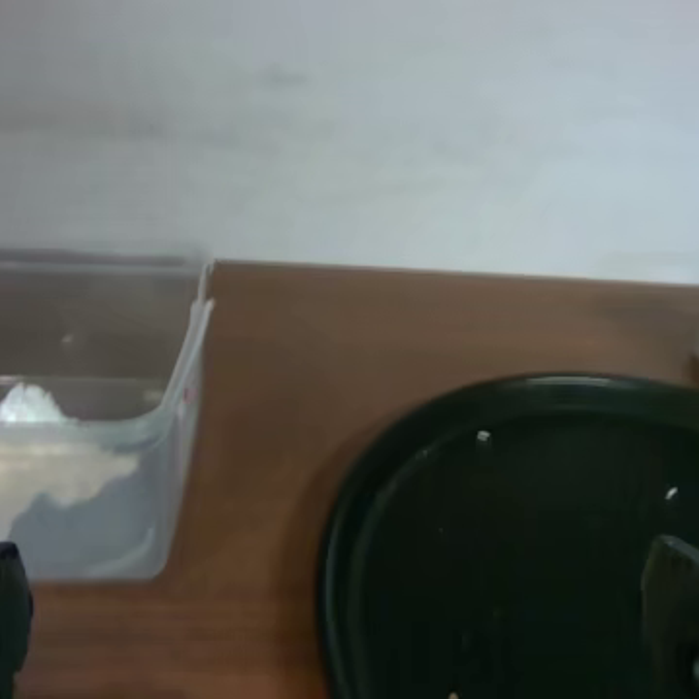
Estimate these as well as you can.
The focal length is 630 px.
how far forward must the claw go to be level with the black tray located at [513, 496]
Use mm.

Approximately 208 mm.

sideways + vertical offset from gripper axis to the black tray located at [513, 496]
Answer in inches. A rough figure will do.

4 in right, then 6 in down.

